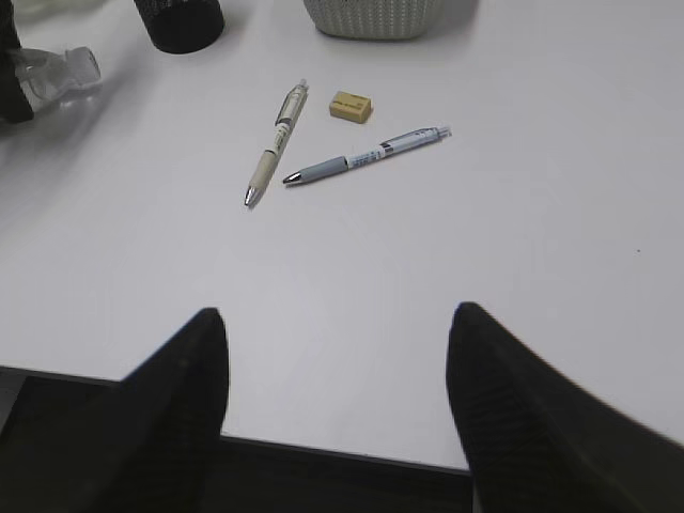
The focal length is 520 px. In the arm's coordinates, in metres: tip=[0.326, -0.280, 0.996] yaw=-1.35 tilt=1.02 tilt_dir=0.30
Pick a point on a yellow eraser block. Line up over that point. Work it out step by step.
Yellow eraser block: pixel (353, 107)
Where the gripper would land: (382, 486)
Error right in the image ≈ -0.007 m
Error up in the image ≈ 0.293 m
Image right, in the arm's axes = (cos(yaw), sin(yaw)) = (cos(-1.35), sin(-1.35)) = (0.219, -0.976)
Image up, in the arm's axes = (-sin(yaw), cos(yaw)) = (0.976, 0.219)
Move = error right · image right + error up · image up = -0.007 · (0.219, -0.976) + 0.293 · (0.976, 0.219) = (0.284, 0.071) m
New position = tip + move = (0.326, -0.280) + (0.284, 0.071) = (0.610, -0.209) m
Distance to move = √(0.284² + 0.071²) = 0.293 m
Already lined up (within 0.02 m)? 0.293 ≥ 0.02, so no
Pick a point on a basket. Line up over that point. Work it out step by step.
Basket: pixel (345, 18)
Where the gripper would land: (382, 486)
Error right in the image ≈ -0.009 m
Error up in the image ≈ 0.394 m
Image right, in the arm's axes = (cos(yaw), sin(yaw)) = (cos(-1.35), sin(-1.35)) = (0.219, -0.976)
Image up, in the arm's axes = (-sin(yaw), cos(yaw)) = (0.976, 0.219)
Move = error right · image right + error up · image up = -0.009 · (0.219, -0.976) + 0.394 · (0.976, 0.219) = (0.383, 0.095) m
New position = tip + move = (0.326, -0.280) + (0.383, 0.095) = (0.709, -0.185) m
Distance to move = √(0.383² + 0.095²) = 0.395 m
Already lined up (within 0.02 m)? 0.395 ≥ 0.02, so no
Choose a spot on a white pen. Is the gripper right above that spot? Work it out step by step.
White pen: pixel (295, 98)
Where the gripper would land: (382, 486)
Error right in the image ≈ -0.058 m
Error up in the image ≈ 0.314 m
Image right, in the arm's axes = (cos(yaw), sin(yaw)) = (cos(-1.35), sin(-1.35)) = (0.219, -0.976)
Image up, in the arm's axes = (-sin(yaw), cos(yaw)) = (0.976, 0.219)
Move = error right · image right + error up · image up = -0.058 · (0.219, -0.976) + 0.314 · (0.976, 0.219) = (0.294, 0.125) m
New position = tip + move = (0.326, -0.280) + (0.294, 0.125) = (0.620, -0.155) m
Distance to move = √(0.294² + 0.125²) = 0.319 m
Lined up (within 0.02 m)? 0.319 ≥ 0.02, so no
